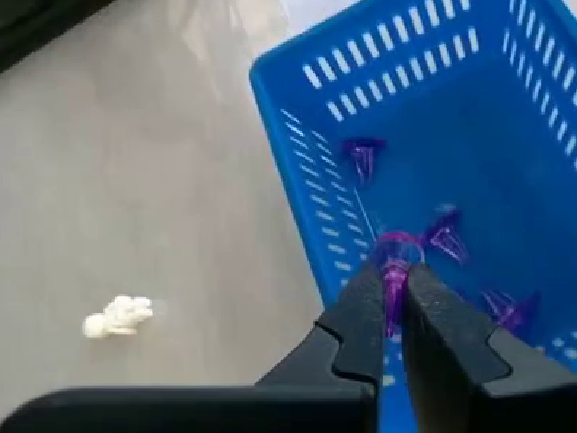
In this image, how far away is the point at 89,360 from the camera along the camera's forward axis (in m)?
0.263

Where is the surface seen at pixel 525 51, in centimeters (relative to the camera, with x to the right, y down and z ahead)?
(9.6, -6.7, 18.0)

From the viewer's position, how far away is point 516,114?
0.195 meters

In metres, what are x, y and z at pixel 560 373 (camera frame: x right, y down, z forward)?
(0.036, 0.021, 0.058)

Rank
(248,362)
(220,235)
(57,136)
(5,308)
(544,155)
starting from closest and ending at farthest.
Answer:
(544,155) → (248,362) → (220,235) → (5,308) → (57,136)

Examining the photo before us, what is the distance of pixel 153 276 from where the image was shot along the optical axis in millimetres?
261

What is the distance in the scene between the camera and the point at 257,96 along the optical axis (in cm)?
19.0

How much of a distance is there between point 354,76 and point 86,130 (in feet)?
0.624

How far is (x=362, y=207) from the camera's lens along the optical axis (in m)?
0.216

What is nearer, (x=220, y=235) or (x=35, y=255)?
(x=220, y=235)

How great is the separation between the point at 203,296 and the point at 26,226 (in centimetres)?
13.9

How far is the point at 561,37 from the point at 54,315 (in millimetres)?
283

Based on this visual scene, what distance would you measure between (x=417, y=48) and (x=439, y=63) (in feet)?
0.053

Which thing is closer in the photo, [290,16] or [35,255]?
[290,16]

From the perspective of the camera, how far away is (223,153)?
10.46 inches

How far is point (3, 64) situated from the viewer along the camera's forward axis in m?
0.368

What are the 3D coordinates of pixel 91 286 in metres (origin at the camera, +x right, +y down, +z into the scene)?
(-0.107, 0.038, 0.278)

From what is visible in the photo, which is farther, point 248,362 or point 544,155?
point 248,362

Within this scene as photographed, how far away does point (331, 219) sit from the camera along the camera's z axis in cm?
18.2

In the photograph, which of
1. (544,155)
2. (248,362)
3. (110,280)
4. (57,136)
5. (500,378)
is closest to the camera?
(500,378)

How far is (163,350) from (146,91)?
15.7 cm

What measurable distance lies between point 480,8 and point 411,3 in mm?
31

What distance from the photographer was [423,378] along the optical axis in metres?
0.082
